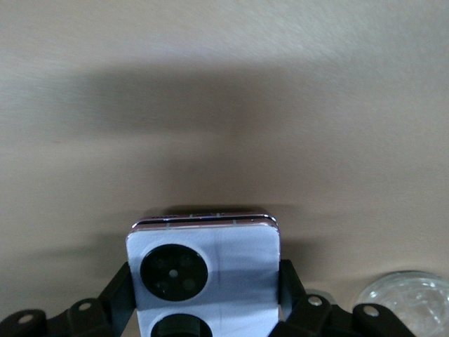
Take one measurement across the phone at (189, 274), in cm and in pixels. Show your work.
Real size ~ 7.1 cm
Edges: (132, 274), (278, 274)
Size in the image = 278 - 132 = 146 px
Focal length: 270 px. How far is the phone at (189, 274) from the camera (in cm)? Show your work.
Depth = focal length * real size / size in the image = 270 * 7.1 / 146 = 13.1 cm
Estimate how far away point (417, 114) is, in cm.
12.3
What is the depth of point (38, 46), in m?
0.12
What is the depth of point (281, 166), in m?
0.13
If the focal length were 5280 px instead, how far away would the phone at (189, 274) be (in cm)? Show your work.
Depth = focal length * real size / size in the image = 5280 * 7.1 / 146 = 256.8 cm
